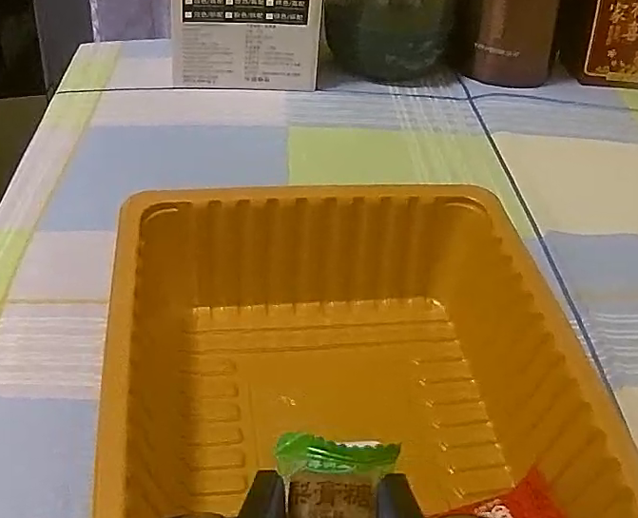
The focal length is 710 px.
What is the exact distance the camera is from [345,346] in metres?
0.390

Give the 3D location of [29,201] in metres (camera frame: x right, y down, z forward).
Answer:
(-0.211, -0.044, 0.486)

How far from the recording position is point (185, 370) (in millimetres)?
364

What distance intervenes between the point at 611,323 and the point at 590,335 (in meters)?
0.020

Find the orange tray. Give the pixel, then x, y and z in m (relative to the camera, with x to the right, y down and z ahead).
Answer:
(530, 304), at (0.104, 0.022, 0.338)

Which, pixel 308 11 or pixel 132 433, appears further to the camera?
pixel 308 11

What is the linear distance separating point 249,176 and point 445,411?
247mm

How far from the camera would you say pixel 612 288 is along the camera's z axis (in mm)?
444

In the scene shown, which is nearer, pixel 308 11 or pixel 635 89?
pixel 308 11

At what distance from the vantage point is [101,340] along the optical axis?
38.2 centimetres

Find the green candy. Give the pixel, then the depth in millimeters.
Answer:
(332, 506), 142 millimeters

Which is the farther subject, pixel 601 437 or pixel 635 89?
pixel 635 89

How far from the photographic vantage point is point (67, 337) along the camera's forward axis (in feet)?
1.255

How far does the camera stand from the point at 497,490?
0.318 meters

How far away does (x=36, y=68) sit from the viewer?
2.628 ft

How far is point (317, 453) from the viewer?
15.4 cm

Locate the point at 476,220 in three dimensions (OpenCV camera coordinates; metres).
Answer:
(0.089, -0.023, 0.397)

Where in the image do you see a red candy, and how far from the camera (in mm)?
(530,504), 279 mm

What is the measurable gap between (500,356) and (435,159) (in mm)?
242

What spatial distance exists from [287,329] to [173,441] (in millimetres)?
109
